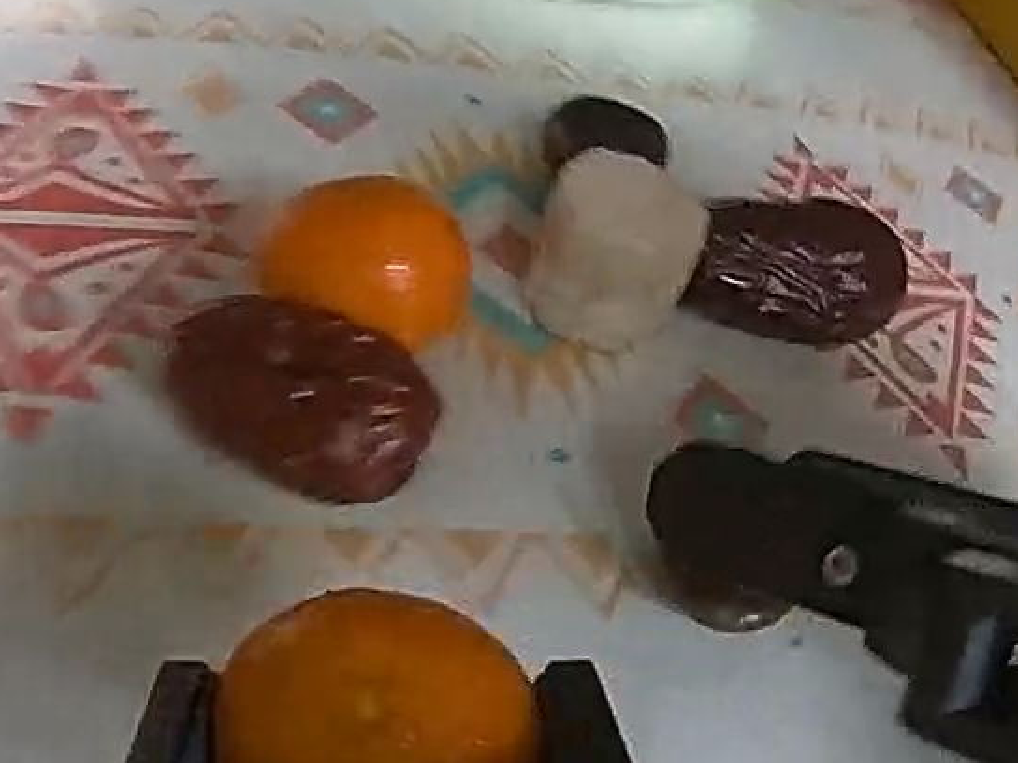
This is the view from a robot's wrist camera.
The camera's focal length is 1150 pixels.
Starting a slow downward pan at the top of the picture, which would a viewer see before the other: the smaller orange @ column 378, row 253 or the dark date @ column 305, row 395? the smaller orange
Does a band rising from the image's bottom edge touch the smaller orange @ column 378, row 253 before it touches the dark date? no
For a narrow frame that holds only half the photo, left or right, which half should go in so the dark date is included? left
